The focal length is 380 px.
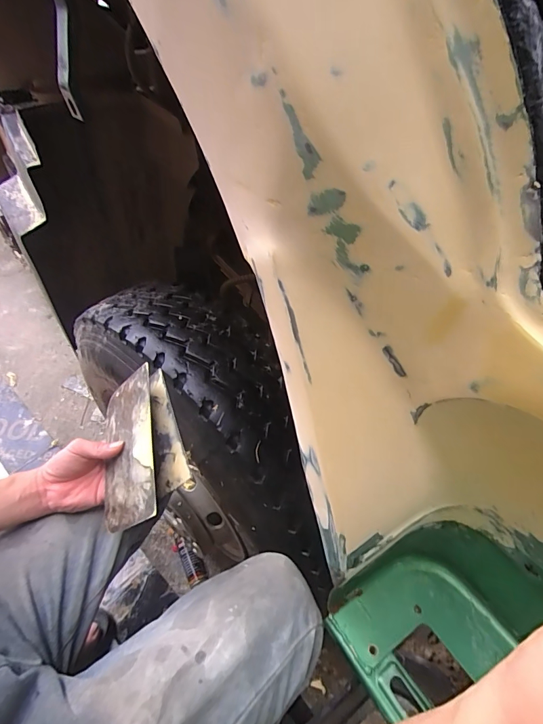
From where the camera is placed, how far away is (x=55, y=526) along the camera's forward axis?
0.48 meters

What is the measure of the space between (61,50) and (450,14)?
0.41m

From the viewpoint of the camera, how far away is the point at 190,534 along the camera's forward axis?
3.152 ft

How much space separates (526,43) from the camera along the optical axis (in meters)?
0.17

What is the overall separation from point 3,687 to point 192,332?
553 mm

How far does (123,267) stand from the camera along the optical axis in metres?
1.22

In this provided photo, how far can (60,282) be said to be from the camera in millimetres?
1160

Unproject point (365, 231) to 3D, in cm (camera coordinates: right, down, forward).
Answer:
(5.6, -7.7, 22.0)

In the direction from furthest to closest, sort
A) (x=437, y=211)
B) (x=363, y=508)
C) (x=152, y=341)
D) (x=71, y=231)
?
(x=71, y=231), (x=152, y=341), (x=363, y=508), (x=437, y=211)

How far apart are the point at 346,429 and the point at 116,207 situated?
3.548ft

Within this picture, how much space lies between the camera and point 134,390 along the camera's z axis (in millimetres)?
500

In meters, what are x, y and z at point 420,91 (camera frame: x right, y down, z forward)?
(0.076, -0.138, 0.188)

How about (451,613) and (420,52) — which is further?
(451,613)

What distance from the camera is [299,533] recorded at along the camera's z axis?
0.72 metres

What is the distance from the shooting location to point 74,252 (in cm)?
114.1

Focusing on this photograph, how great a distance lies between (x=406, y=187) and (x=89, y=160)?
1.07m

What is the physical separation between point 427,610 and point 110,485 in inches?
16.85

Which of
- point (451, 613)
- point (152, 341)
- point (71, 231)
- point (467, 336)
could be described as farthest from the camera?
point (71, 231)

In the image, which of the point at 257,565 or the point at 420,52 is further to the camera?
the point at 257,565

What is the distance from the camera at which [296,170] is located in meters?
0.21

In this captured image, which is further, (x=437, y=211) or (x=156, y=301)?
(x=156, y=301)

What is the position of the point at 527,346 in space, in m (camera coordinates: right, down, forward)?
(0.157, -0.010, 0.228)

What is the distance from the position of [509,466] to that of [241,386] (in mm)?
466
